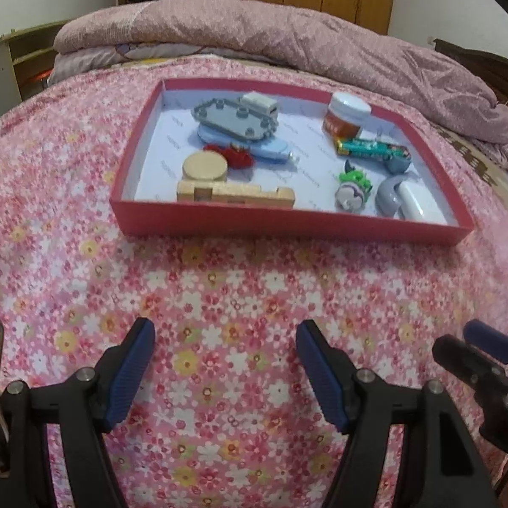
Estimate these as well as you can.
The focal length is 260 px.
Edge to edge, the round wooden disc at column 202, row 166 spans 0.030 m.
Relative to the camera, the pink floral bedspread at column 226, row 429 sits at a depth of 0.104 m.
Of the round wooden disc at column 202, row 166 and the shallow red-rimmed box at column 136, row 217, nearest the camera position is the shallow red-rimmed box.
